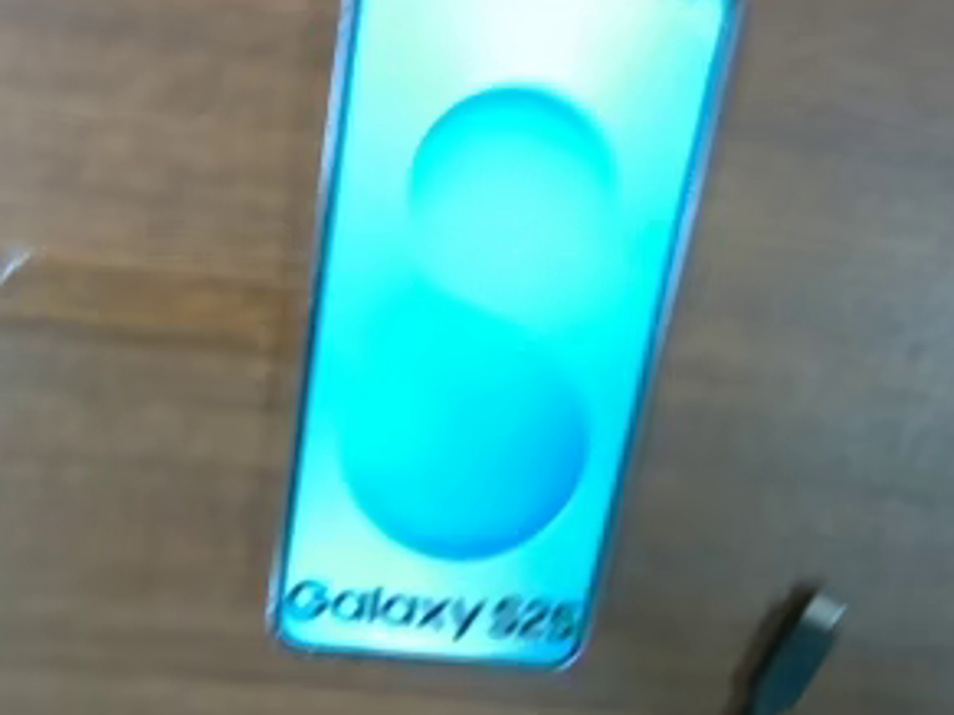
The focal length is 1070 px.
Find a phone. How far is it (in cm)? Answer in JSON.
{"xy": [532, 37], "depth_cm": 19.2}
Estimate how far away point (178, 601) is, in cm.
23.2
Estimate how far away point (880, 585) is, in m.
0.256
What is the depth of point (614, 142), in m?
0.200
